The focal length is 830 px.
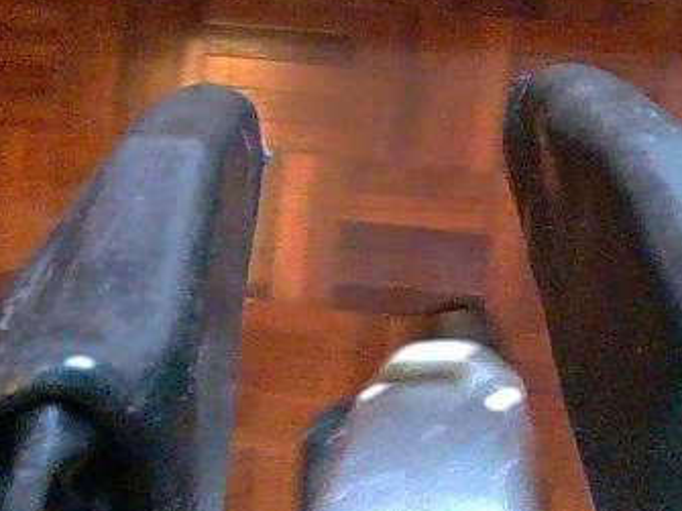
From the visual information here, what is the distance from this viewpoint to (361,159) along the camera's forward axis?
2.320 feet

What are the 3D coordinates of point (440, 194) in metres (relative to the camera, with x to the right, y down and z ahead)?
(0.085, -0.054, 0.703)

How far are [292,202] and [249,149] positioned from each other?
2.062 ft

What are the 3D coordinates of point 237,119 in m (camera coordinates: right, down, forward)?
(-0.011, -0.014, 0.083)

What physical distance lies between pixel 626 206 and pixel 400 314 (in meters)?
0.648

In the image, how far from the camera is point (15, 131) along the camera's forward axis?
0.754m

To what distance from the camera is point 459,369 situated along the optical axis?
1.070 feet

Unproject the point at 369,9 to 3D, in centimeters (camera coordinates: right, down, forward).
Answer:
(2.3, -21.5, 69.9)

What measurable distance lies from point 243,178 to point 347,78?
64.0 cm

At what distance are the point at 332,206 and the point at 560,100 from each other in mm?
631

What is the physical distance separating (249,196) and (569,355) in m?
0.037

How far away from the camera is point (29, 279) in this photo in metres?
0.063

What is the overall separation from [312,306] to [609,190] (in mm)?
653

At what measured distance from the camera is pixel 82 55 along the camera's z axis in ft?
2.416

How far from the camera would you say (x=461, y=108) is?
2.296 feet

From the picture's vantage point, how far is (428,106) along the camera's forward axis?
0.700 meters

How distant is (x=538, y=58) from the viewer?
27.24 inches

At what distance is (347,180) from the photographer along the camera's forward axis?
710mm
